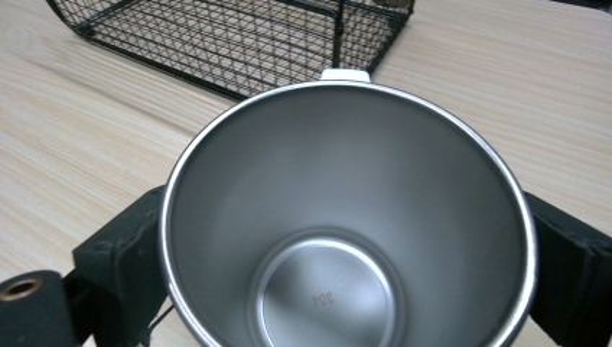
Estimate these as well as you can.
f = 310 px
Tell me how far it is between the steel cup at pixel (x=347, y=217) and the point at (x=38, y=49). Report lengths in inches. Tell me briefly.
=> Looks like 16 inches.
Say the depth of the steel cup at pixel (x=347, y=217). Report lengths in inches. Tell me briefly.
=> Roughly 4 inches from the viewpoint.
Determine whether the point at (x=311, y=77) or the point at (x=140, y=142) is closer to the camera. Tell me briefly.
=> The point at (x=140, y=142), I think.
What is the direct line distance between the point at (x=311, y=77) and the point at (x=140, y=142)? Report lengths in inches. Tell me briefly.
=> ~6 inches
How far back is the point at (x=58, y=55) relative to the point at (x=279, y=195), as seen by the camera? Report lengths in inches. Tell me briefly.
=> 9 inches.
